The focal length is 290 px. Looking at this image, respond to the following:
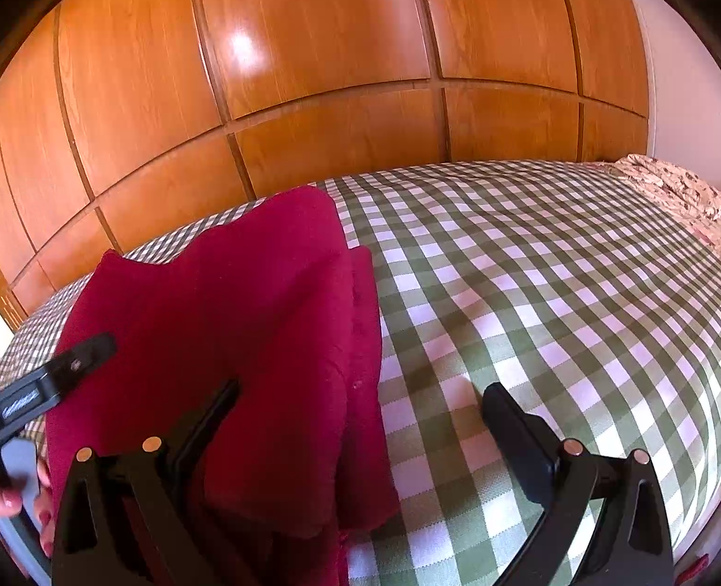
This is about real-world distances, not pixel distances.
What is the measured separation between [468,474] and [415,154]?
52.9 centimetres

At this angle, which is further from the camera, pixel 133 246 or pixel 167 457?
pixel 133 246

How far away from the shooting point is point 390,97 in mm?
422

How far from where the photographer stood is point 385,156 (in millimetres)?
493

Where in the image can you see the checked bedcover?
[549,297]

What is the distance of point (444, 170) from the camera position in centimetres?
40.3

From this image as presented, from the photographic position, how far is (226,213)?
0.46 m

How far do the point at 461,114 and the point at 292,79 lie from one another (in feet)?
1.03

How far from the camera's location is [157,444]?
64 millimetres

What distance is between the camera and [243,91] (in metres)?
0.37

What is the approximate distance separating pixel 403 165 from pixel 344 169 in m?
0.11

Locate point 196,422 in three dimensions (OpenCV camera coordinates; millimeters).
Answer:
(-57, 44, 80)

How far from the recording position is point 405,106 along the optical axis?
43.6 centimetres

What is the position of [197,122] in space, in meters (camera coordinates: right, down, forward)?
(-0.287, -0.307, 0.386)

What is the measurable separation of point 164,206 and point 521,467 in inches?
25.37

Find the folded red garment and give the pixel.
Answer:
(251, 330)

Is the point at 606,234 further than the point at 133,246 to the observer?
No

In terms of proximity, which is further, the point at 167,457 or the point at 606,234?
the point at 606,234

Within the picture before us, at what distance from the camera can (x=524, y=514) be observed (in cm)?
7.0
